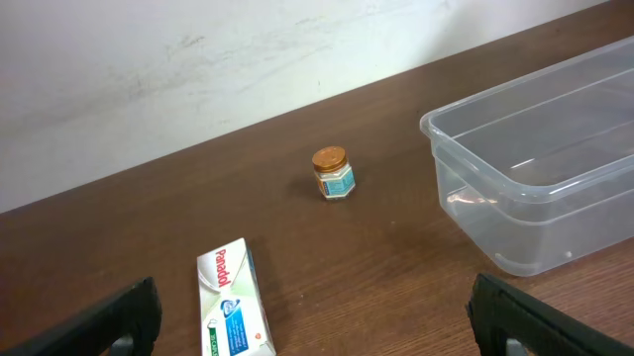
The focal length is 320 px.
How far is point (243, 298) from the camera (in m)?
0.267
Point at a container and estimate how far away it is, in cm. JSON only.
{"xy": [555, 169], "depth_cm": 33.0}
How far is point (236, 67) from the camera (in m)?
0.563
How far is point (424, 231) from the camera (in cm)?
31.0
